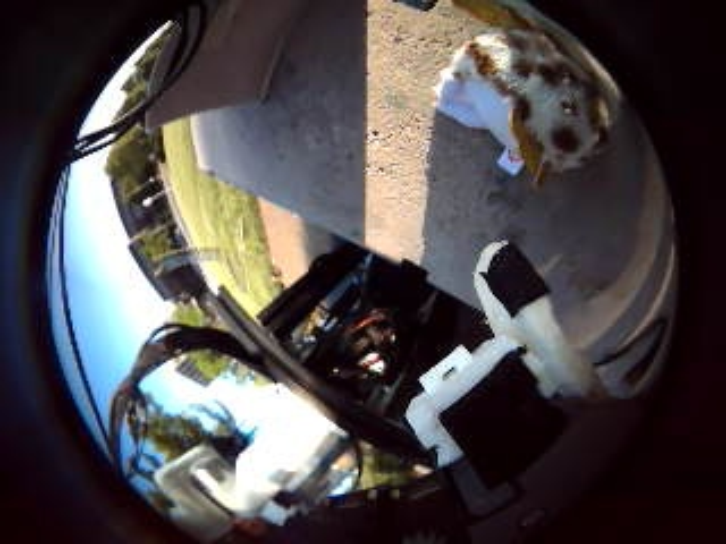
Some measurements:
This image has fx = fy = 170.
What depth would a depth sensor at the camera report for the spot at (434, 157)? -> 12.4 cm
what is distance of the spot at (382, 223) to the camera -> 19.7 cm
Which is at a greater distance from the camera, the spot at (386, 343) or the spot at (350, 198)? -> the spot at (386, 343)
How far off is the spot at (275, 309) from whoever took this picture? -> 24.9 cm
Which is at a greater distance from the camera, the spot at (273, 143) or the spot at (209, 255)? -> the spot at (209, 255)
